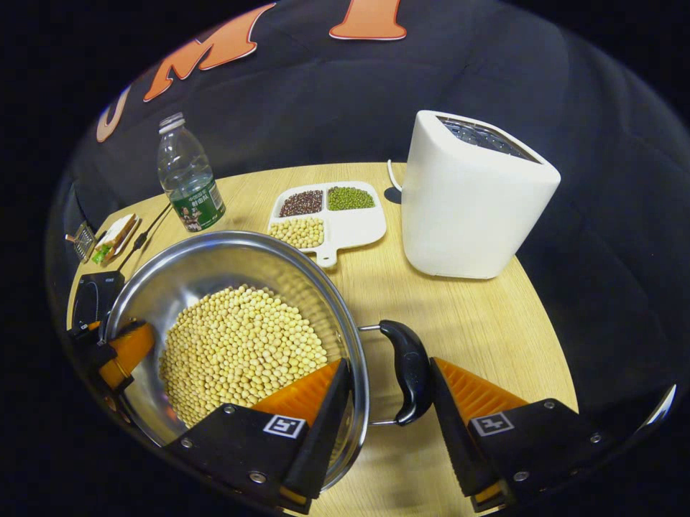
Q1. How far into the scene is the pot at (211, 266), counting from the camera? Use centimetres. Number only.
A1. 21.0

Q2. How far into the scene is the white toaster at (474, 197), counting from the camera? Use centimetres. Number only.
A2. 15.5

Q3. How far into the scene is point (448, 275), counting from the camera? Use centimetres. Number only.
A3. 22.5

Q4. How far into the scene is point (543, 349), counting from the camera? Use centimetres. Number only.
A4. 15.7

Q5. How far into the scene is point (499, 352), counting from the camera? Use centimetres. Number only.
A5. 16.7

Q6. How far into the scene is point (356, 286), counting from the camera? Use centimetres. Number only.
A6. 24.3

